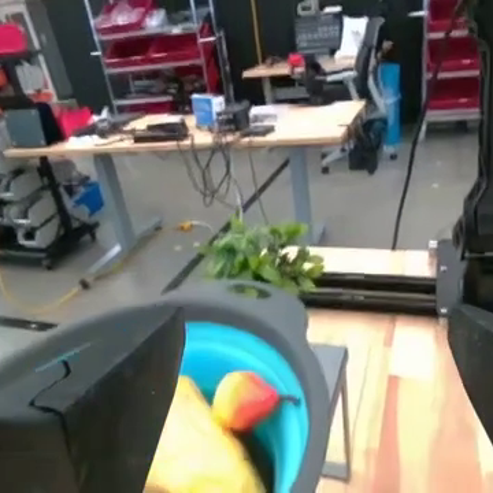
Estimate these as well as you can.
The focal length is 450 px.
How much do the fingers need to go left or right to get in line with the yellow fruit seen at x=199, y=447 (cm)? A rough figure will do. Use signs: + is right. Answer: -5
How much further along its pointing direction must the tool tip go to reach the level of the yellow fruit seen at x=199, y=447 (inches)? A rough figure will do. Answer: 3
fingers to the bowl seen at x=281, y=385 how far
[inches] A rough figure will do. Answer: 5
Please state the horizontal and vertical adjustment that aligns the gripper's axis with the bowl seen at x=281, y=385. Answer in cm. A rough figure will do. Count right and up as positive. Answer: -1, -9
